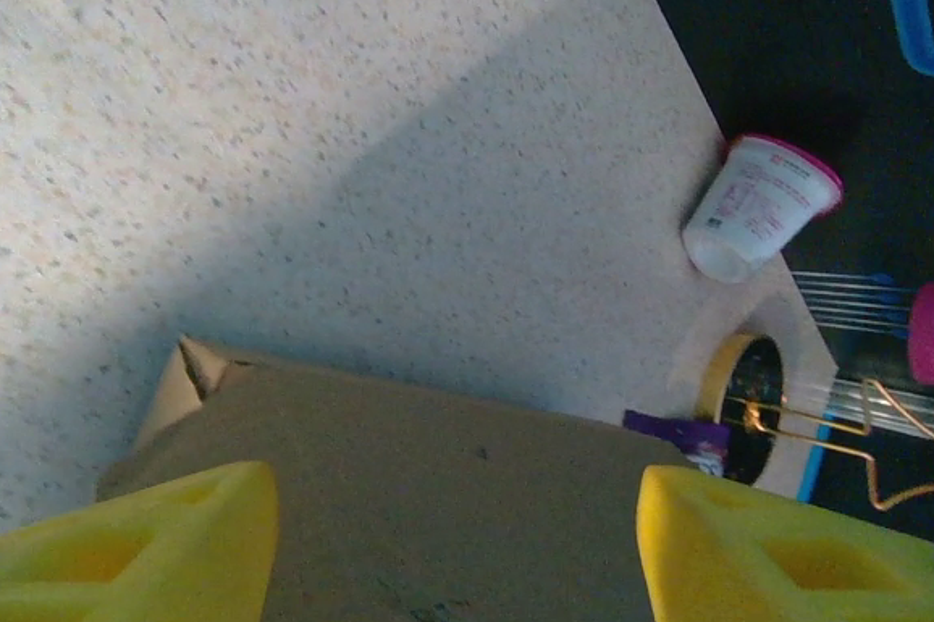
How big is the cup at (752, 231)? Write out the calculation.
Actual size ~ 11.7 cm
Edges: (723, 281), (800, 150)
Size in the image = sqrt((800 - 723)**2 + (281 - 150)**2) = 152 px
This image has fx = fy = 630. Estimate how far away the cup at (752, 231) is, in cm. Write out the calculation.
Depth = focal length * actual size / size in the image = 630 * 11.7 / 152 = 48.5 cm
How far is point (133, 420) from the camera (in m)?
0.25
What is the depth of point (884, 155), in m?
0.49
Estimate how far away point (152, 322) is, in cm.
25.2
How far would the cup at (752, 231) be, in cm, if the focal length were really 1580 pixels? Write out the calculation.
Depth = focal length * actual size / size in the image = 1580 * 11.7 / 152 = 121.6 cm
